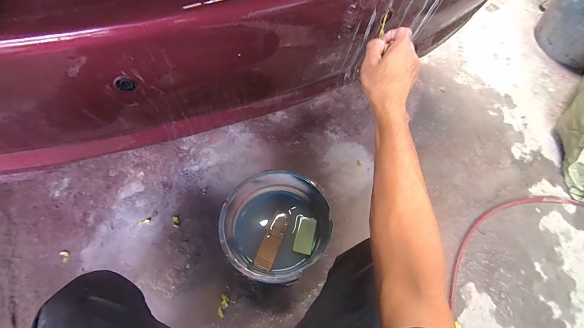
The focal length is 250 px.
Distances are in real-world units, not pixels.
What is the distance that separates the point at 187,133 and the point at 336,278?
0.391 metres

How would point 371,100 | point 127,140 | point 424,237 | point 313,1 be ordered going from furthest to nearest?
point 127,140 → point 371,100 → point 313,1 → point 424,237

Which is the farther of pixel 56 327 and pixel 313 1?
pixel 56 327

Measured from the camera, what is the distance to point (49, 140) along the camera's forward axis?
365 millimetres

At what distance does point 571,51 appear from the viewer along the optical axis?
42.83 inches

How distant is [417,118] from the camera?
1053 mm

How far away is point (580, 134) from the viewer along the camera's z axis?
0.874 metres

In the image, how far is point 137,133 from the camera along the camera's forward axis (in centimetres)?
40.7

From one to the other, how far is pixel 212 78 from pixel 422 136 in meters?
0.925

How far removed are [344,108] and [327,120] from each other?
0.291 ft

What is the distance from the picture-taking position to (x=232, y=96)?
41.7 cm

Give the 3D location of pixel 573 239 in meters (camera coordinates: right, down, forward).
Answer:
(0.941, 0.254, 0.846)

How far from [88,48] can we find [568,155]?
1368mm

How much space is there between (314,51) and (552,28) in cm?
134.4

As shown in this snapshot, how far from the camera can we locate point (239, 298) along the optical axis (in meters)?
0.708

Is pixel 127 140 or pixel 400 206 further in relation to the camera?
pixel 127 140

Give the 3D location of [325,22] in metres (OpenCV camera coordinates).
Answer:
(0.047, -0.199, 0.355)

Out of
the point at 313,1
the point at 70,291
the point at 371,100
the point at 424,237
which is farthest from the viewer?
the point at 70,291

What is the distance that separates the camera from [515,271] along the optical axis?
2.606 ft

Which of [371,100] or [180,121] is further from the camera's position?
[180,121]

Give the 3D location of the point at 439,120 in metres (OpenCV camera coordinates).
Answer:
(0.599, -0.178, 1.026)

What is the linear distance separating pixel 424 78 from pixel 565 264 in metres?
0.809

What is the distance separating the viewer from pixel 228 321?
68.0cm
